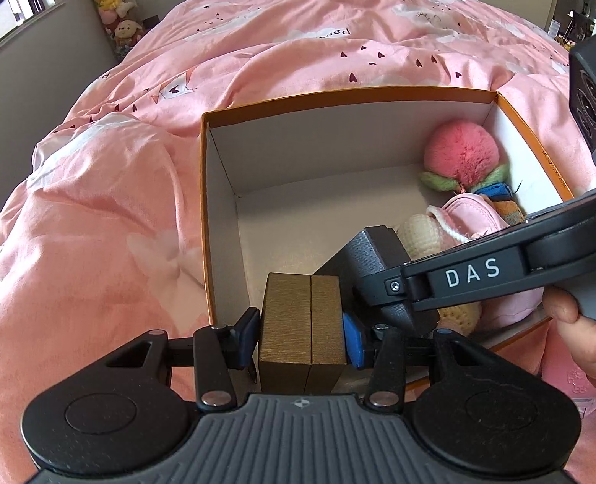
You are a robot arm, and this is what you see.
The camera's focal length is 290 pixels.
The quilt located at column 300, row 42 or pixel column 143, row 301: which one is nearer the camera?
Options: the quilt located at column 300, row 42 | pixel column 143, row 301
pixel column 143, row 301
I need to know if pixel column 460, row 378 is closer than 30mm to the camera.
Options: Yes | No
No
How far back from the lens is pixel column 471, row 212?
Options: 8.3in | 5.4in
8.3in
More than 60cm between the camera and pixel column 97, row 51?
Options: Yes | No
Yes
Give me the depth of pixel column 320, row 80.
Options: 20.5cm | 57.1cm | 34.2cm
34.2cm
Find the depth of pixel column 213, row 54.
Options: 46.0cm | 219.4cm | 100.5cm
46.0cm
